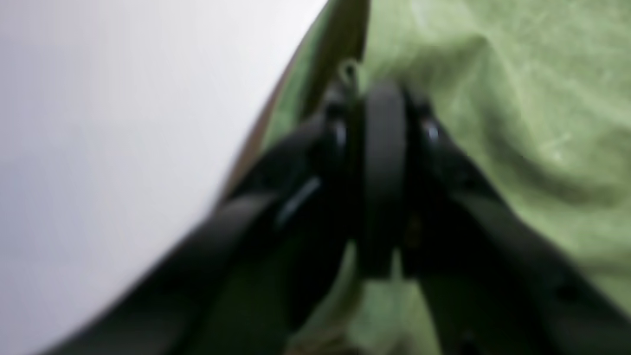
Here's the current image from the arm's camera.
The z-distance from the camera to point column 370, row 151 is 0.10 meters.
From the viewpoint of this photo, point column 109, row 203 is 0.14 meters away.
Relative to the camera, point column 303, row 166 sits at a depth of 0.09 meters.
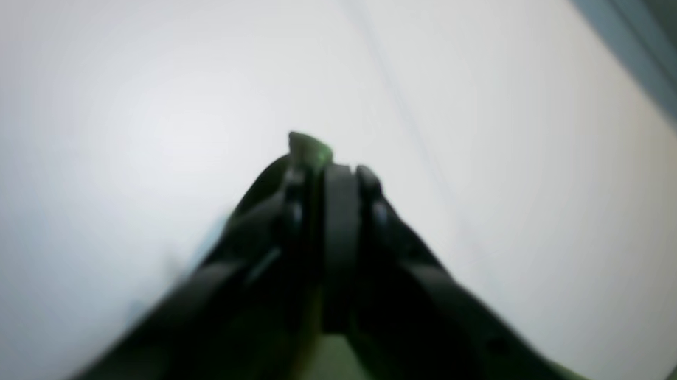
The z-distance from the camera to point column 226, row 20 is 0.24 meters.
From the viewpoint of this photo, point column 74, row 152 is 0.19 meters away.
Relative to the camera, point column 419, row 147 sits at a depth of 0.29 meters.
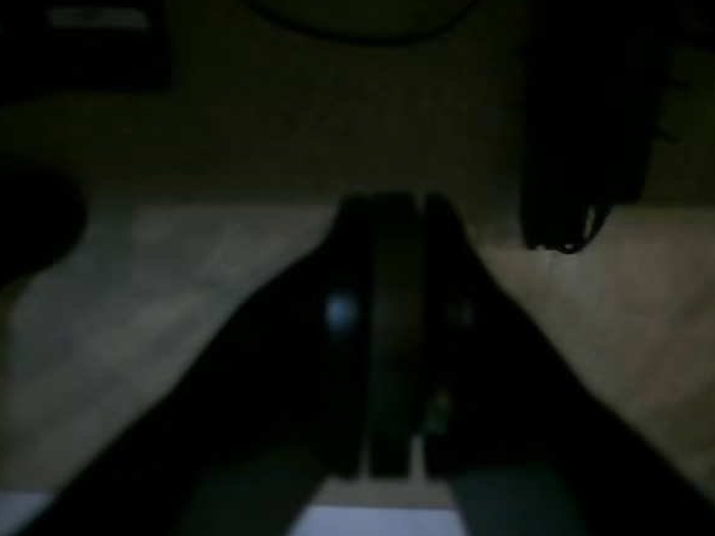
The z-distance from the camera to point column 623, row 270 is 0.84 meters.
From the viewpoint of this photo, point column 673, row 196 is 0.78 meters away.
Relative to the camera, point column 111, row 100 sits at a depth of 0.75 meters.
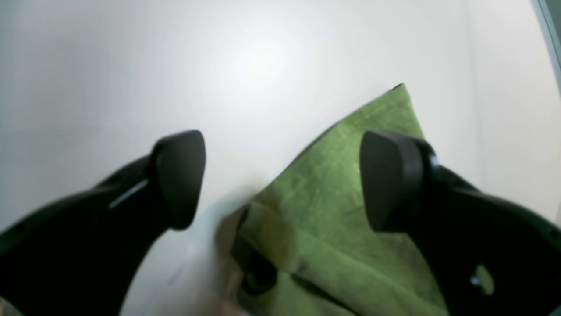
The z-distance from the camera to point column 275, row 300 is 0.17 meters.
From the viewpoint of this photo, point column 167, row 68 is 0.15 meters away.
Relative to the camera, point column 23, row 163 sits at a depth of 0.12 meters.
